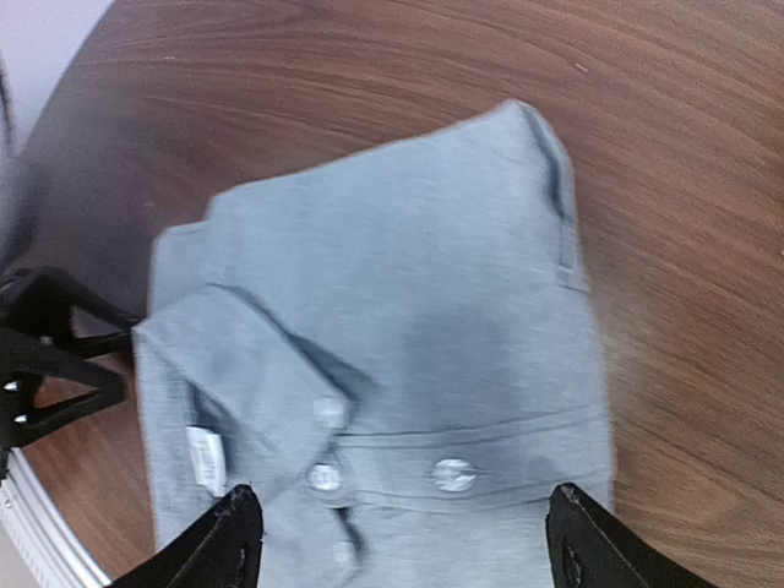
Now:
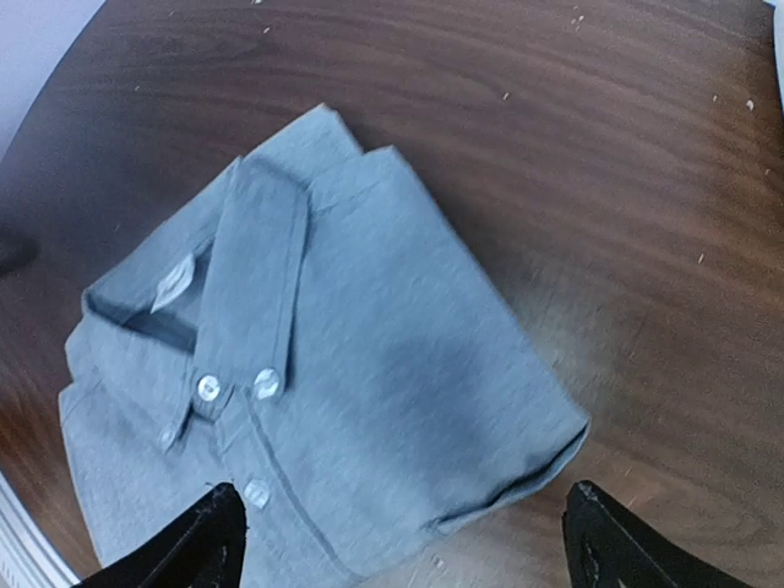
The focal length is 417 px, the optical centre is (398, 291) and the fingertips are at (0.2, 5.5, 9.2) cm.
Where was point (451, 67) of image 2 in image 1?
[521, 35]
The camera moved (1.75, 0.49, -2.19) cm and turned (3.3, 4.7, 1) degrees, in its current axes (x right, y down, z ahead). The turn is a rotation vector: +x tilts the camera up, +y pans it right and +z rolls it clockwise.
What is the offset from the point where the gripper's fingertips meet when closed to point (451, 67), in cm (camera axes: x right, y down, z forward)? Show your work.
Same point in image 1: (521, 35)
Lens distortion: too large to triangulate
Depth: about 24.2 cm
Right of the camera: about 3.5 cm
Down from the camera: about -14.5 cm
From the fingertips = (right, down, depth) - fingertips = (3.5, -14.5, 24.2) - (0.2, 5.5, 9.2) = (3.3, -20.0, 15.0) cm
Is that point where the fingertips would close? no
